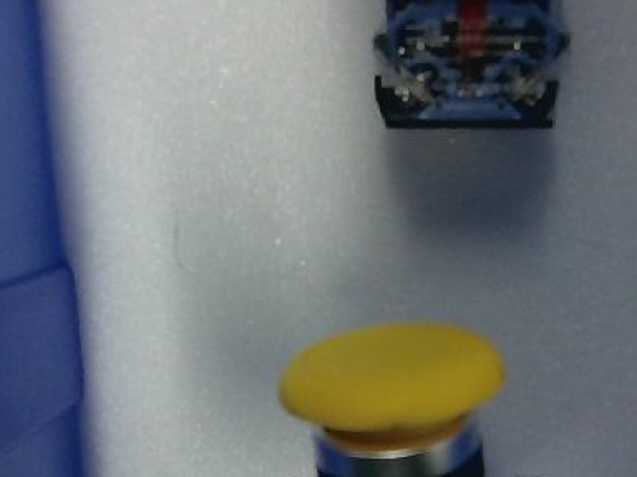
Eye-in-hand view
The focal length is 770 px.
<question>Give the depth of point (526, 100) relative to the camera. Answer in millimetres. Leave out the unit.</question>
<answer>147</answer>
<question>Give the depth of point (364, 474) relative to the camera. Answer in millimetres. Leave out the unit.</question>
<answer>124</answer>
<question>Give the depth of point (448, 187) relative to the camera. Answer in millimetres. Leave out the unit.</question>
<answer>178</answer>
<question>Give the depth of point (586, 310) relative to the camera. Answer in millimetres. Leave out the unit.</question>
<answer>178</answer>
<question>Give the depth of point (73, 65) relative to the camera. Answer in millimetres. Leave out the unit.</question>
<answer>182</answer>
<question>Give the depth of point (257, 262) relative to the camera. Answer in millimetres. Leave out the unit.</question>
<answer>184</answer>
